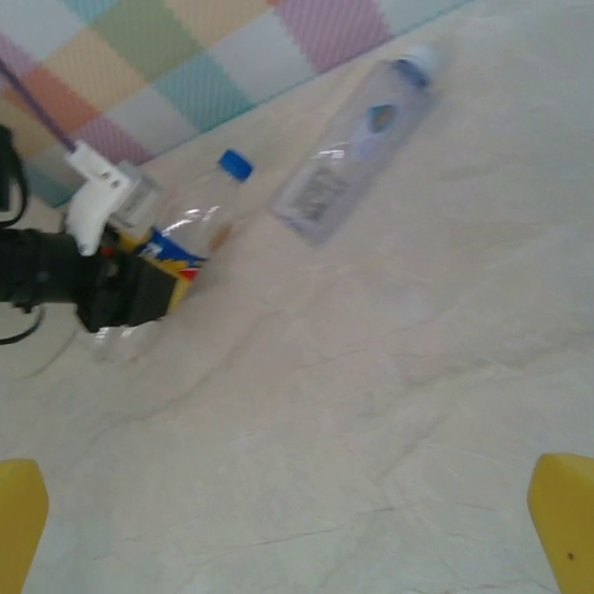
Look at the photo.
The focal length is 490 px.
Query: If the image were spun half a turn in its own plane, would the bottle seen at (391, 99) lie to the right or left of the blue cap seen at (232, 161)?
Result: left
Query: Rotate the picture so its left edge becomes the top. Is the bottle seen at (391, 99) now below or above the blue cap seen at (232, 161)?
Result: below
